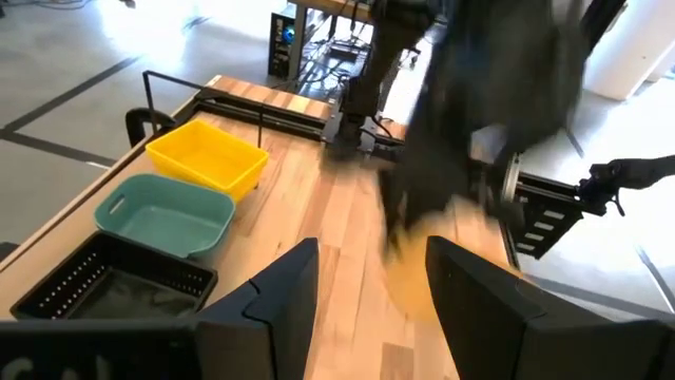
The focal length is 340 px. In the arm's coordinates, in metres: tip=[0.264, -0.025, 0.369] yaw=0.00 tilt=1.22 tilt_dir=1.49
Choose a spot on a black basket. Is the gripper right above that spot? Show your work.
Black basket: at (118, 280)
Where the gripper would land: below the picture
Offset right in the picture ≈ -0.226 m
Offset up in the picture ≈ 0.186 m
Picture right, in the arm's axes = (cos(yaw), sin(yaw)) = (cos(0.00), sin(0.00)) = (1.000, 0.000)
Picture up, in the arm's axes = (-sin(yaw), cos(yaw)) = (0.000, 1.000)
Move = offset right * picture right + offset up * picture up = -0.226 * (1.000, 0.000) + 0.186 * (0.000, 1.000) = (-0.226, 0.186) m
Goal = tip + move = (0.264, -0.025) + (-0.226, 0.186) = (0.038, 0.161) m
Distance to move = sqrt((-0.226)^2 + 0.186^2) = 0.293 m
Lined up (within 0.02 m)? 0.293 >= 0.02, so no
